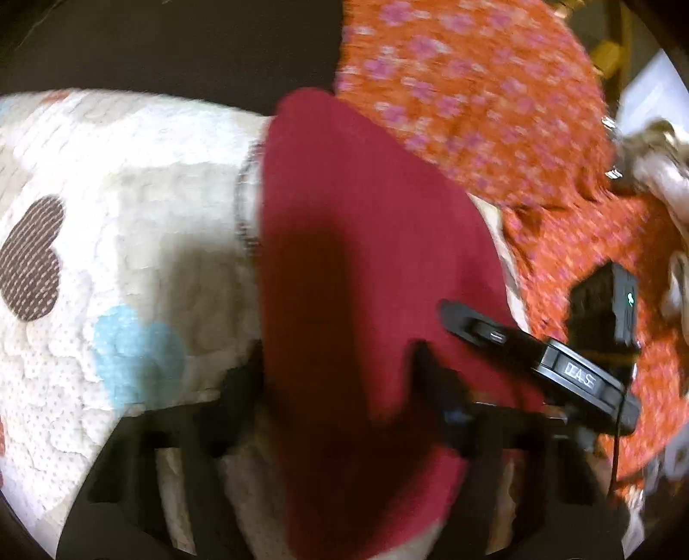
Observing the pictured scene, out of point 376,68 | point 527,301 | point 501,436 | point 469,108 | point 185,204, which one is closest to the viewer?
point 501,436

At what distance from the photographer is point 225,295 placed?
0.437 ft

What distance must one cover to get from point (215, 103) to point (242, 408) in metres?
0.292

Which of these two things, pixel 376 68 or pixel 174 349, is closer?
pixel 174 349

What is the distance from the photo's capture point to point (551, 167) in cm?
36.6

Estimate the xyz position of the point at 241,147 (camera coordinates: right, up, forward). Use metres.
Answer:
(-0.083, 0.113, 0.190)

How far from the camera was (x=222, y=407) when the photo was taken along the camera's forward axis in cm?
7.0

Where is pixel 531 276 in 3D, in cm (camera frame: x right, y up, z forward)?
(36.8, 1.3, 41.8)

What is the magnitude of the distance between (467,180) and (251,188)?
391 mm

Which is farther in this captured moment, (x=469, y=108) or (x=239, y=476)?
(x=469, y=108)

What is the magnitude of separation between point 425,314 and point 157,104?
0.291 m

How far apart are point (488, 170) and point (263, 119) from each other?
378 millimetres

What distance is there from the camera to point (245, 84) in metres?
0.211

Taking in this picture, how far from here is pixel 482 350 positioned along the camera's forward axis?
0.136m

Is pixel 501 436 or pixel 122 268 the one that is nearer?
pixel 501 436

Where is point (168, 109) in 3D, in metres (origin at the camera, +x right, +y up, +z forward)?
(-0.161, 0.162, 0.169)

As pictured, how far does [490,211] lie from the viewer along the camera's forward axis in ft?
1.533

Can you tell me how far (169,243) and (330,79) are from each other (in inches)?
9.55

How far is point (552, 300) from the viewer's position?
1.376ft

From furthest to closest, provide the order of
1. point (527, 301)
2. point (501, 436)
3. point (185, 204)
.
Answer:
1. point (527, 301)
2. point (185, 204)
3. point (501, 436)

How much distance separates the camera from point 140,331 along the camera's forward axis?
0.103 meters

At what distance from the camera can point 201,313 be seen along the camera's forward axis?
12.2 centimetres

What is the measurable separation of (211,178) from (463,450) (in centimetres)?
20.4
